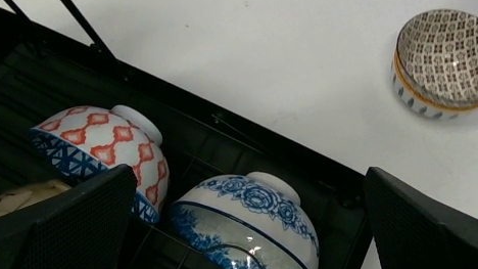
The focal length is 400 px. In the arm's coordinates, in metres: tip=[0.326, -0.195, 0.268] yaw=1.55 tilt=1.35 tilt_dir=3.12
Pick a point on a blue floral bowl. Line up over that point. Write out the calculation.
Blue floral bowl: pixel (248, 223)
Where the gripper would land: (248, 232)
Error right in the image ≈ 0.000 m
Error up in the image ≈ 0.005 m
Image right, in the arm's axes = (cos(yaw), sin(yaw)) = (cos(1.55), sin(1.55)) = (0.021, 1.000)
Image up, in the arm's axes = (-sin(yaw), cos(yaw)) = (-1.000, 0.021)
Move = error right · image right + error up · image up = 0.000 · (0.021, 1.000) + 0.005 · (-1.000, 0.021) = (-0.005, 0.000) m
Target = tip + move = (0.326, -0.195) + (-0.005, 0.000) = (0.321, -0.195) m
Distance to move = √((-0.005)² + 0.000²) = 0.005 m
Lined up before moving (within 0.02 m)? 0.005 < 0.02, so yes
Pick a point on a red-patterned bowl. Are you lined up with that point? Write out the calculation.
Red-patterned bowl: pixel (85, 141)
Where the gripper would land: (248, 232)
Error right in the image ≈ -0.110 m
Error up in the image ≈ 0.057 m
Image right, in the arm's axes = (cos(yaw), sin(yaw)) = (cos(1.55), sin(1.55)) = (0.021, 1.000)
Image up, in the arm's axes = (-sin(yaw), cos(yaw)) = (-1.000, 0.021)
Move = error right · image right + error up · image up = -0.110 · (0.021, 1.000) + 0.057 · (-1.000, 0.021) = (-0.059, -0.109) m
Target = tip + move = (0.326, -0.195) + (-0.059, -0.109) = (0.267, -0.304) m
Distance to move = √((-0.059)² + (-0.109)²) = 0.124 m
Lined up (within 0.02 m)? 0.124 ≥ 0.02, so no
